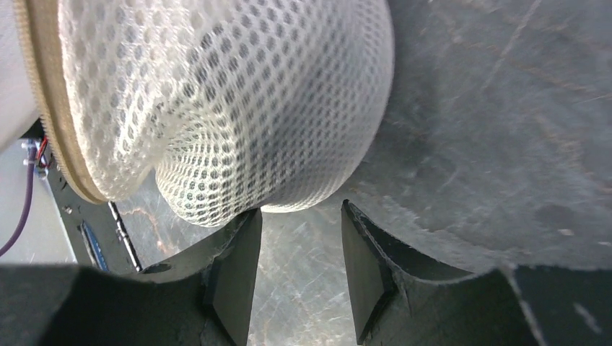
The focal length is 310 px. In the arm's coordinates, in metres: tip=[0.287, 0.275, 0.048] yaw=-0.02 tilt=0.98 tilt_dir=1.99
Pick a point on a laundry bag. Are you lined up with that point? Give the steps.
Laundry bag: pixel (216, 94)
Where the gripper would land if it went straight down: (338, 200)
Error right in the picture ≈ 0.014 m, ignoring height (the point only appears left of the landing spot because of the viewpoint)
Error up in the picture ≈ 0.041 m
Picture right, in the arm's axes = (cos(yaw), sin(yaw)) = (cos(-0.02), sin(-0.02)) = (1.000, -0.020)
Picture up, in the arm's axes = (-sin(yaw), cos(yaw)) = (0.020, 1.000)
Move = error right × picture right + error up × picture up = 0.014 × (1.000, -0.020) + 0.041 × (0.020, 1.000) = (0.015, 0.041) m
New position = tip + move = (0.287, 0.275) + (0.015, 0.041) = (0.302, 0.316) m
Length of the move = √(0.015² + 0.041²) = 0.044 m
Lined up (within 0.02 m)? 0.044 ≥ 0.02, so no
